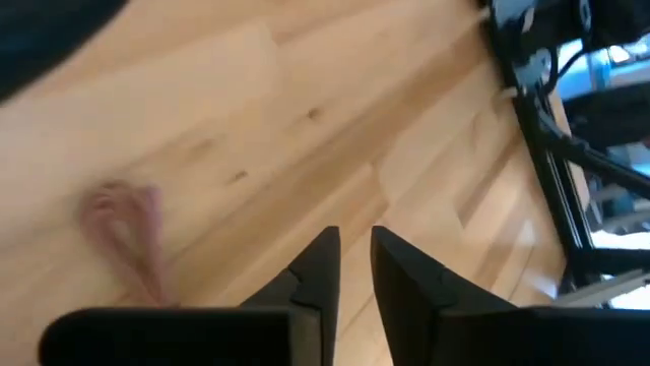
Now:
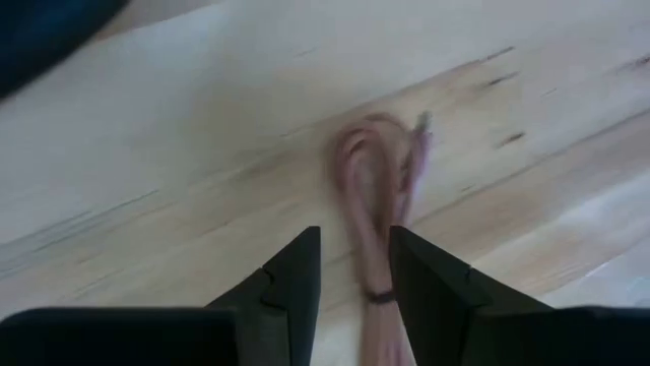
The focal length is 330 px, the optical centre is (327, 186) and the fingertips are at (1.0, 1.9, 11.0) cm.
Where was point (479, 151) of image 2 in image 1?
[213, 191]
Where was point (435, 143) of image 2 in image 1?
[166, 196]
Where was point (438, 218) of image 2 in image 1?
[186, 255]
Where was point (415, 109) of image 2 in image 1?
[148, 172]
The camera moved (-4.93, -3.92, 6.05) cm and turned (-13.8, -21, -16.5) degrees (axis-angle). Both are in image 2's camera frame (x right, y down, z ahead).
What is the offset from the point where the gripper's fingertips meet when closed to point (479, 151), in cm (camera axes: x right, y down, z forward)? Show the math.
In image 1: (213, 191)
Lens distortion: small
Without the rotation = (213, 191) rotated by (13.8, 21, 16.5) degrees = (350, 97)
Parallax in x = 350 - 479 = -129 px
Pixels from centre = 350 - 327 = 23 px
Depth = (focal length × move right - pixels from centre × move ahead) / parallax = (330 × (-4.93) - 23 × 6.05) / (-129) = (-1626.9 - 139.15) / (-129) = -1766.05 / (-129) = 13.7 cm
Right of the camera = (x - centre x) × depth / focal length = (479 - 327) × 13.7 / 330 = 6.3 cm
Down from the camera = (y - centre y) × depth / focal length = (151 - 186) × 13.7 / 330 = -1.5 cm
Offset = (right, down, depth) - fingertips = (6.3, -1.5, 13.7) - (1.0, 1.9, 11.0) = (5.3, -3.4, 2.7) cm
Between the fingers? no
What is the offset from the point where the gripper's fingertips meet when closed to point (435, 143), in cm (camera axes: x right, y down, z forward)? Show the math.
In image 1: (166, 196)
Lens distortion: small
Without the rotation = (166, 196) rotated by (13.8, 21, 16.5) degrees = (309, 92)
Parallax in x = 309 - 435 = -126 px
Pixels from centre = 309 - 327 = -18 px
Depth = (focal length × move right - pixels from centre × move ahead) / parallax = (330 × (-4.93) - (-18) × 6.05) / (-126) = (-1626.9 - (-108.9)) / (-126) = -1518 / (-126) = 12.0 cm
Right of the camera = (x - centre x) × depth / focal length = (435 - 327) × 12.0 / 330 = 3.9 cm
Down from the camera = (y - centre y) × depth / focal length = (143 - 186) × 12.0 / 330 = -1.6 cm
Offset = (right, down, depth) - fingertips = (3.9, -1.6, 12.0) - (1.0, 1.9, 11.0) = (2.9, -3.5, 1.0) cm
Between the fingers? no
